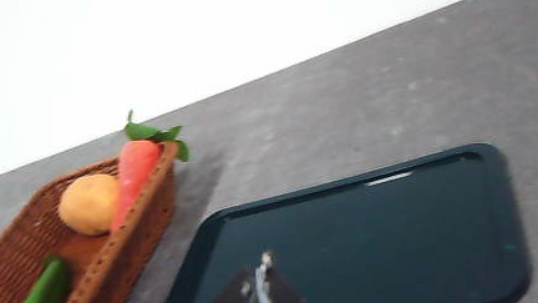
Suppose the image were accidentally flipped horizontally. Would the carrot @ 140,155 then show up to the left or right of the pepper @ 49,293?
left
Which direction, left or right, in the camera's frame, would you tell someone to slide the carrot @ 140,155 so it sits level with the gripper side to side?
right
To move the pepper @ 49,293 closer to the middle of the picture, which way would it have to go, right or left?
right
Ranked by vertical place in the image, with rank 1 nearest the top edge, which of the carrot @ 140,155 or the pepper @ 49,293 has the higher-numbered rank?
the pepper
